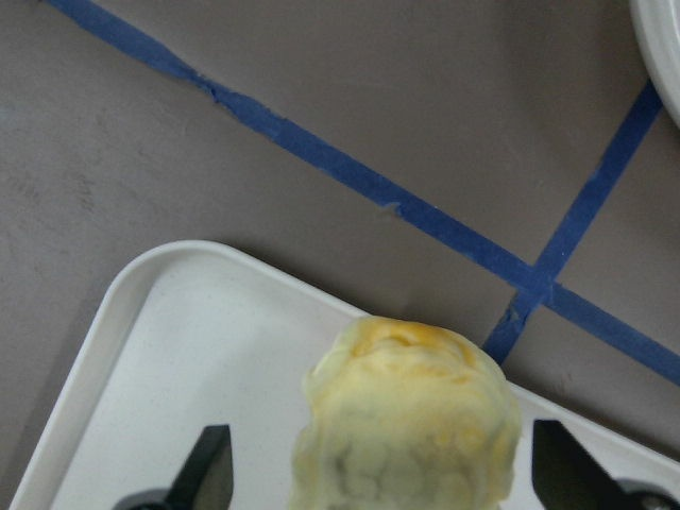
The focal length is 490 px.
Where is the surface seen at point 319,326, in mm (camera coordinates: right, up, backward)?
(-9, -27, -183)

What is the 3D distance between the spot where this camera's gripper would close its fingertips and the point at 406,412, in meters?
0.023

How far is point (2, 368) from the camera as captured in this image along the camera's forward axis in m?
0.187

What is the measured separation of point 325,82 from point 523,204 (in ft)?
0.281

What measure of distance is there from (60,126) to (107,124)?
1.8 centimetres

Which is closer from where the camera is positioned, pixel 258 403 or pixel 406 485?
pixel 406 485

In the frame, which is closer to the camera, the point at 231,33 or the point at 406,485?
the point at 406,485

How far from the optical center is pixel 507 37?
179 millimetres

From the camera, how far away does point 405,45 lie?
0.179m

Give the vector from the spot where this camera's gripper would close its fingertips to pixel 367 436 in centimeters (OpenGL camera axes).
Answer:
(-0.5, 0.5, 1.6)

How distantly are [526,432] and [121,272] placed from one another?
159mm

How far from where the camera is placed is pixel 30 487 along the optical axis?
180 millimetres

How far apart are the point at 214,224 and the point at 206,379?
0.058 meters

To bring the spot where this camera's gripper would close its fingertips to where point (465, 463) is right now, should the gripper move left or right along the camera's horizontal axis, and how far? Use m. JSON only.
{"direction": "right", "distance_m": 0.023}

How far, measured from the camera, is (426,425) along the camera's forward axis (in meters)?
0.141

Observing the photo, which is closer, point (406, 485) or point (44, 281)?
point (406, 485)

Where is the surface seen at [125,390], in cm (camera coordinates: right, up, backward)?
(-8.1, -5.1, -18.6)

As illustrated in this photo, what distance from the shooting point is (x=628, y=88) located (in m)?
0.181

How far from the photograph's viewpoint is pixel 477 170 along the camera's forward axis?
7.19 inches

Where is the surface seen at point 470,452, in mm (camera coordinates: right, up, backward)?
(36, -56, -140)

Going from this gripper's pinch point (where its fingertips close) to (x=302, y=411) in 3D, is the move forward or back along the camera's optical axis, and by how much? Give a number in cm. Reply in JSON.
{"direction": "forward", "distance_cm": 2.6}

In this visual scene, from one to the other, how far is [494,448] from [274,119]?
0.132 meters

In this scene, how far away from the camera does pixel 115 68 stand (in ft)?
0.589

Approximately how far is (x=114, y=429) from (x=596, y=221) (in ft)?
0.648

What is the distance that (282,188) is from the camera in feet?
0.600
